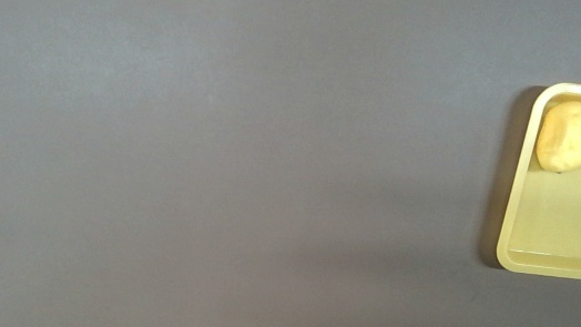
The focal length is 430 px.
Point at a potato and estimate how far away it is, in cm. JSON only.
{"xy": [567, 135], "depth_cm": 55.7}
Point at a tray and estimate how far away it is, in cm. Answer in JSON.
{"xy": [557, 235], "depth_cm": 62.0}
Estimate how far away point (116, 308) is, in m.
0.679
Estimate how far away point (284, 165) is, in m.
0.616
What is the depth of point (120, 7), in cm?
57.6
